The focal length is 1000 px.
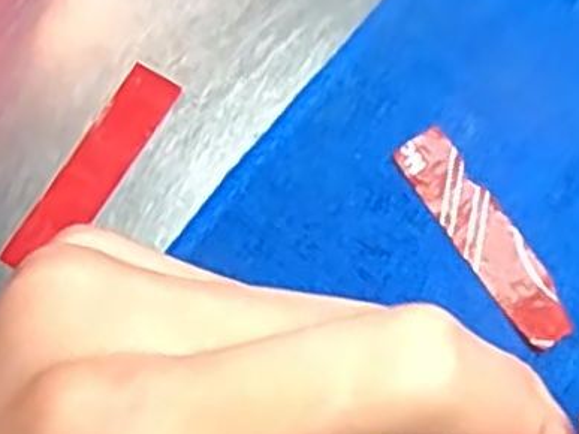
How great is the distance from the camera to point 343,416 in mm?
130

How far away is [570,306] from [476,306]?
0.87 inches

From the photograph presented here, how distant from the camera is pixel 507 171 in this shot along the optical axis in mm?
245

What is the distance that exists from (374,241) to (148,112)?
6.5cm

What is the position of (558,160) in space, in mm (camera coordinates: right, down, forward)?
(67, -14, 246)

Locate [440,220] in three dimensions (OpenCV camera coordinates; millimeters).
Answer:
(37, 1, 241)

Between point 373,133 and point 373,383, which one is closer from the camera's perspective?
point 373,383

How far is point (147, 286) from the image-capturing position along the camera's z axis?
0.153 m

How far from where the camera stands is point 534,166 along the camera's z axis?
245 millimetres

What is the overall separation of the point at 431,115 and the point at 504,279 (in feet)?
0.146

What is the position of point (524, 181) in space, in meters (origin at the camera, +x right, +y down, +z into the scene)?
(0.058, -0.009, 0.244)

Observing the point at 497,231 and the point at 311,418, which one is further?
the point at 497,231

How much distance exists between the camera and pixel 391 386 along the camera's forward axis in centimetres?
12.9

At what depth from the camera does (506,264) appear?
237mm

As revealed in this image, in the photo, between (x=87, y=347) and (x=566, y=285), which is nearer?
(x=87, y=347)

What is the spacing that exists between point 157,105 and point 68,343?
0.115m

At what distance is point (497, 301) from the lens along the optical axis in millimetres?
235

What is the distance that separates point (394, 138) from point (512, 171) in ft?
0.099

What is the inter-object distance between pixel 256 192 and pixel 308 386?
4.59 inches

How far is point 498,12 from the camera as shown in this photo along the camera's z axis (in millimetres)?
256

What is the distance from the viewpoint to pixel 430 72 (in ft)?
0.825
